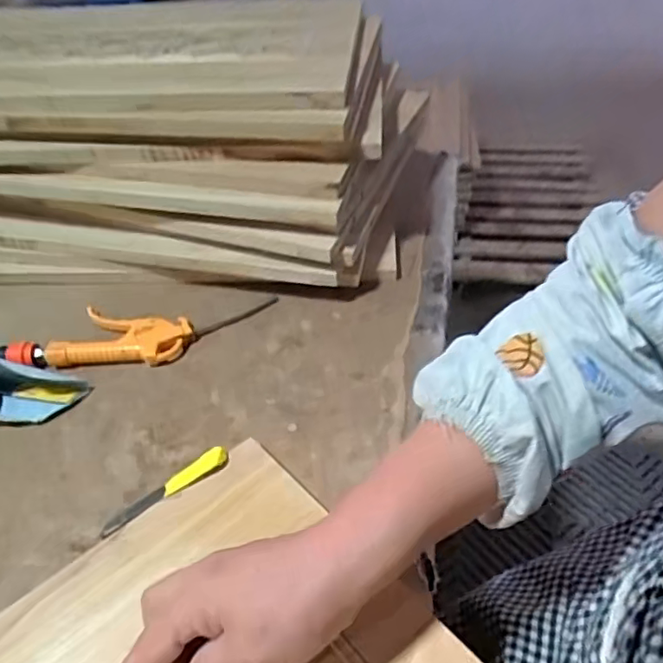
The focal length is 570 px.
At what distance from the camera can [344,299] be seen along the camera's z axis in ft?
1.96

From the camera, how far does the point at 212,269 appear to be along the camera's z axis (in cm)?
59.1

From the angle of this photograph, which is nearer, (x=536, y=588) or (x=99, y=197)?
(x=536, y=588)

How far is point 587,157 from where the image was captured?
76.44 inches

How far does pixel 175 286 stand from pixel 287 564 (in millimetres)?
417

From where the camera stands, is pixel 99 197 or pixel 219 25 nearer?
pixel 99 197

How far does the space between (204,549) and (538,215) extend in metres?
1.67

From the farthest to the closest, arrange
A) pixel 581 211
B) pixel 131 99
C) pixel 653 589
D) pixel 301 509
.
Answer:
pixel 581 211, pixel 131 99, pixel 301 509, pixel 653 589

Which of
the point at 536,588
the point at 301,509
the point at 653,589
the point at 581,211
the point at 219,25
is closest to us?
the point at 653,589

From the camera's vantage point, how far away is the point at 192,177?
0.57 m

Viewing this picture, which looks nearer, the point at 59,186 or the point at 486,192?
the point at 59,186

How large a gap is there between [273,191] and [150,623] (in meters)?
0.38

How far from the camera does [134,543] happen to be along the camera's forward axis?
398 mm

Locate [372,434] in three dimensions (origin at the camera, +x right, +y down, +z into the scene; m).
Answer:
(0.034, 0.085, 0.474)

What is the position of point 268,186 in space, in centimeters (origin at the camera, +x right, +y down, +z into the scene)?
(-6.1, -14.1, 55.6)

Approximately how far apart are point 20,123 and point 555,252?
57.54 inches

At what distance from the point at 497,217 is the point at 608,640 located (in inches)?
63.83

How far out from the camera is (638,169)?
188.5 centimetres

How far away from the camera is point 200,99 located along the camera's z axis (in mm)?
542

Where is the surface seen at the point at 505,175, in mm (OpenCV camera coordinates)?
(583, -522, 1917)

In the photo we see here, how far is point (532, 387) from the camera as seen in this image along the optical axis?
30.4cm

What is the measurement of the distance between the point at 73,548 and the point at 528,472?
1.070ft

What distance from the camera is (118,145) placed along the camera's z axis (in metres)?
0.57
